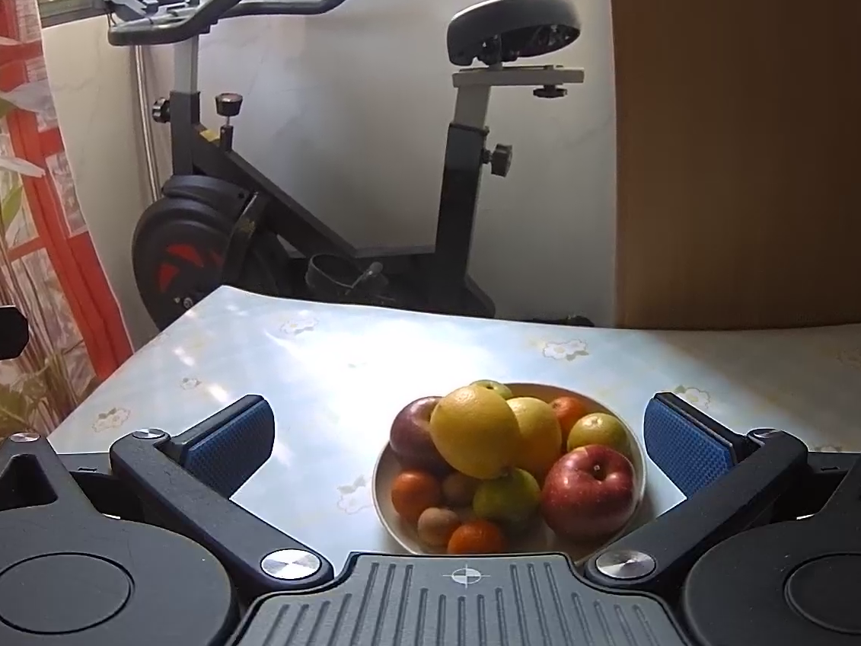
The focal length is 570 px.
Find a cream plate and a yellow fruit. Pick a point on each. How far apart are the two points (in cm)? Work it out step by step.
Cream plate: at (538, 538), depth ≈ 35.0 cm
Yellow fruit: at (475, 428), depth ≈ 33.7 cm
Gap across the image ≈ 9.5 cm
Depth gap = 35.0 − 33.7 = 1.3 cm
Distance = √(gap across the image² + depth gap²) = √(9.5² + 1.3²) = 9.6 cm
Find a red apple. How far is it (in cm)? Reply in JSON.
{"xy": [589, 497], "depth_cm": 31.4}
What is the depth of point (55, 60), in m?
1.014
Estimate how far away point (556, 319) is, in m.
1.315
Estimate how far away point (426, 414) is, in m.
0.401
